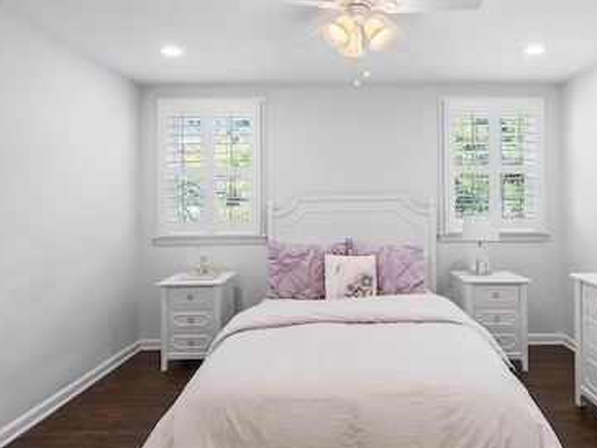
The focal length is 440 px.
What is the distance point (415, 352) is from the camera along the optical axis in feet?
6.79

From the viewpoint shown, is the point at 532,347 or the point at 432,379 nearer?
the point at 432,379

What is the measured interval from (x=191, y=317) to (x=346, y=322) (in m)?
1.65

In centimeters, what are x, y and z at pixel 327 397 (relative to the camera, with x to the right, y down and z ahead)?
(13, 70, 183)

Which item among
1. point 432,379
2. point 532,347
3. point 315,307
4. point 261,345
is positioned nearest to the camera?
point 432,379

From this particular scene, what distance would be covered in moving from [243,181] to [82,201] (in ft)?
4.39

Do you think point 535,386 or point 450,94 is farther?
point 450,94

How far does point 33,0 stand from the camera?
2.56m

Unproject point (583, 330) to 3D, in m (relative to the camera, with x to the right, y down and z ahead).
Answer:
(1.85, 0.69, 2.66)

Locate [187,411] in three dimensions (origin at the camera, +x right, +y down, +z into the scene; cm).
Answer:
(-42, 74, 189)

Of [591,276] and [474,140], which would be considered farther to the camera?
[474,140]

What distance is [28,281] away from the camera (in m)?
2.97

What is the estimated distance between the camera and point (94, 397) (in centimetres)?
340

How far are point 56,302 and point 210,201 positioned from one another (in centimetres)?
152

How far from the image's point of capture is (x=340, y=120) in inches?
160

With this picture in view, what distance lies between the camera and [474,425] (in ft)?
5.65

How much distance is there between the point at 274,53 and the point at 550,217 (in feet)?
9.56

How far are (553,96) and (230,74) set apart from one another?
3016mm

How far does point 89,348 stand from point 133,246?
3.21 ft

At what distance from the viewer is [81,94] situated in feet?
11.2

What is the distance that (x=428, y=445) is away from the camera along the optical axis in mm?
1749

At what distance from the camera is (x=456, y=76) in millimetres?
3677

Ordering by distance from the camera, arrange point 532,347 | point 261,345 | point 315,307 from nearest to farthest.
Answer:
point 261,345 < point 315,307 < point 532,347
